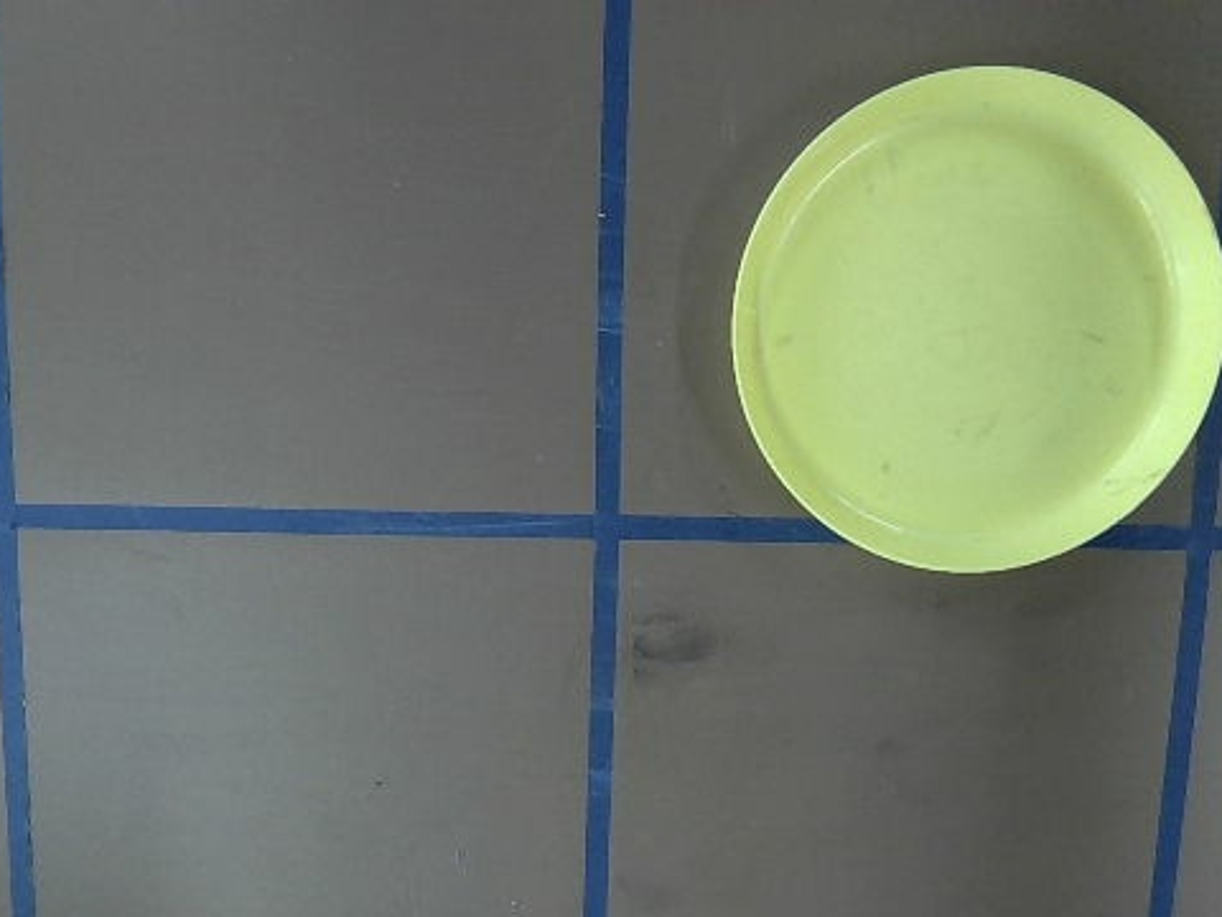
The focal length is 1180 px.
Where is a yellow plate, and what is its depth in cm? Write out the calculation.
Position in the image: (981, 317)
Endpoints: (797, 502), (1161, 138)
Apparent size = √((1161 - 797)² + (502 - 138)²) = 515 px
Physical size ≈ 18.6 cm
Depth = focal length × physical size / apparent size = 1180 × 18.6 / 515 = 42.6 cm
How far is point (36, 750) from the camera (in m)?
0.49
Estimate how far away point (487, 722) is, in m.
0.49
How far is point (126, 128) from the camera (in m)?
0.45
